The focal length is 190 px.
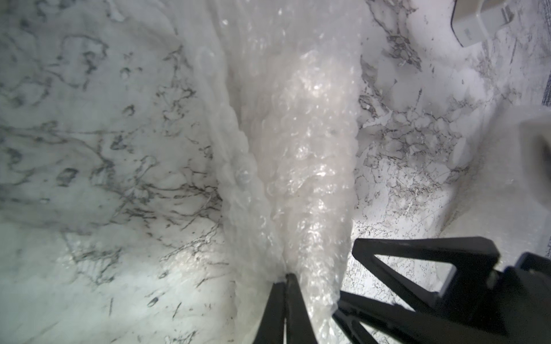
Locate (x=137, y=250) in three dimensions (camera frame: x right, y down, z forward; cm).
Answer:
(-7.9, 4.0, 10.7)

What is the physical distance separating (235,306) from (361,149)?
16.3cm

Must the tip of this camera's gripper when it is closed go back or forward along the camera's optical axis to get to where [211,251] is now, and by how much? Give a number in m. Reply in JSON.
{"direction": "forward", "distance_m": 0.032}

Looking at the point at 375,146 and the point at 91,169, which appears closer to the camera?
the point at 91,169

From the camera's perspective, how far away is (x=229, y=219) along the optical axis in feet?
0.401

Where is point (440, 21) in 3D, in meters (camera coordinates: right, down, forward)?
(0.179, -0.159, 0.214)

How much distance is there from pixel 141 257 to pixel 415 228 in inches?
11.93

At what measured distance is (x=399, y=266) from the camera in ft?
0.842

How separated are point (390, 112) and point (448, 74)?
0.122 metres

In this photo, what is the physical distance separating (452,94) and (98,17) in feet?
1.160

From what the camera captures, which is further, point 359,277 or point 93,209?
point 359,277

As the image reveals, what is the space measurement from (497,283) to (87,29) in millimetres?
232

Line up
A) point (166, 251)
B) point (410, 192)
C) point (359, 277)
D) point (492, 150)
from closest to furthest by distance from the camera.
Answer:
point (166, 251), point (359, 277), point (410, 192), point (492, 150)

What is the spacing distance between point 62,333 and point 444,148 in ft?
1.295

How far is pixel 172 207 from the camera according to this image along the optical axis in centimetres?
11.2

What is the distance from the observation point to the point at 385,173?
0.208 meters

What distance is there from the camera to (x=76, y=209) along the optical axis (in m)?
0.093

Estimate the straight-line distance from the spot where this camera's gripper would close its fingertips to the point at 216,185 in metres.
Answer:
0.065

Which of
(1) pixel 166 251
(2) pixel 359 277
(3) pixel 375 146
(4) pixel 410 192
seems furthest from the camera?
(4) pixel 410 192

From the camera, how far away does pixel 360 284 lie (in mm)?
218

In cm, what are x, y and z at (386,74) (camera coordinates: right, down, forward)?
(10.3, -9.0, 18.4)

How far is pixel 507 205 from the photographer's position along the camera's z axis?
0.253 metres

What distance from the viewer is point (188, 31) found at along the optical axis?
0.336 ft

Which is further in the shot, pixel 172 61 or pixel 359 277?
pixel 359 277

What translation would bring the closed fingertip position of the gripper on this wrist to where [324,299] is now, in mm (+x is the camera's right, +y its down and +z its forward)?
(24, 12, 7)

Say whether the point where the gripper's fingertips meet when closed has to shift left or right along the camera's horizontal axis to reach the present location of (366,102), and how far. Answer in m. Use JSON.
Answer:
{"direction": "right", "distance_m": 0.080}

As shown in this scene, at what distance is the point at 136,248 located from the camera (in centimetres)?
10.7
